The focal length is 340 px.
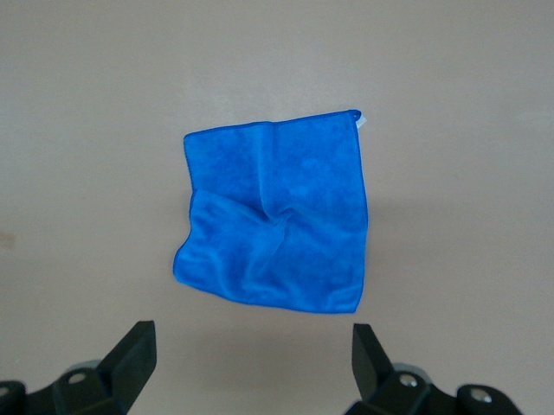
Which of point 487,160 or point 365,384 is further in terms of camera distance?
point 487,160

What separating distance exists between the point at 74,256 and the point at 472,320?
601mm

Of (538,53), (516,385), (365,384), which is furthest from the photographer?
(516,385)

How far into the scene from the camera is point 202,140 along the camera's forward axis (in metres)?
0.464

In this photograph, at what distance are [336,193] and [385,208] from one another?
74 millimetres

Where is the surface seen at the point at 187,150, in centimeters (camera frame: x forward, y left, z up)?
(46.5, 12.8, 8.1)

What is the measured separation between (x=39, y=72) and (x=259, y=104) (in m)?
0.304

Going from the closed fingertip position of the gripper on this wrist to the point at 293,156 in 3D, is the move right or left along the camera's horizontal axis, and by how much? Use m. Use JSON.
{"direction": "right", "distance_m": 0.031}

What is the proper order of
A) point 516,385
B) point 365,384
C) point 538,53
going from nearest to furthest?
point 365,384
point 538,53
point 516,385

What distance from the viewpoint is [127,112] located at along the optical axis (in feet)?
1.512

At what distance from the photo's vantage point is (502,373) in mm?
510

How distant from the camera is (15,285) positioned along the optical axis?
49.9cm

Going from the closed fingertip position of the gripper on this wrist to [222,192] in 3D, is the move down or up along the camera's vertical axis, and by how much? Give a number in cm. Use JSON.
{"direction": "up", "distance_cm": 8.3}

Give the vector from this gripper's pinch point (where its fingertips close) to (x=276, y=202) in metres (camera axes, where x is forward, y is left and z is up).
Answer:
(0.307, -0.007, 0.068)

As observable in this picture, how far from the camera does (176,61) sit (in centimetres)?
45.0

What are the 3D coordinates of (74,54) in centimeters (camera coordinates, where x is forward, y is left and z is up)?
(45.1, 27.8, 21.0)

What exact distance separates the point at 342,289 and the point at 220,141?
27.6cm

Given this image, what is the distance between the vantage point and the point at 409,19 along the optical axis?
0.439m

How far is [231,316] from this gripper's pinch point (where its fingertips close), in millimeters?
359

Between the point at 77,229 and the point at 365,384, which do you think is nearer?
the point at 365,384

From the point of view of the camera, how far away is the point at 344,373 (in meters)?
0.513

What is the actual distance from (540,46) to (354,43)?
246 millimetres

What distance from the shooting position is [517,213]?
1.554 feet

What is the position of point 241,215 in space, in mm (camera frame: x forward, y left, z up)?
(472, 52, -10)

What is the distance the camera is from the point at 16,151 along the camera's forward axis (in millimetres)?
470

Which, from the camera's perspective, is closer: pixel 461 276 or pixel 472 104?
pixel 472 104

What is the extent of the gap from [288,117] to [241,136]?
7.0 centimetres
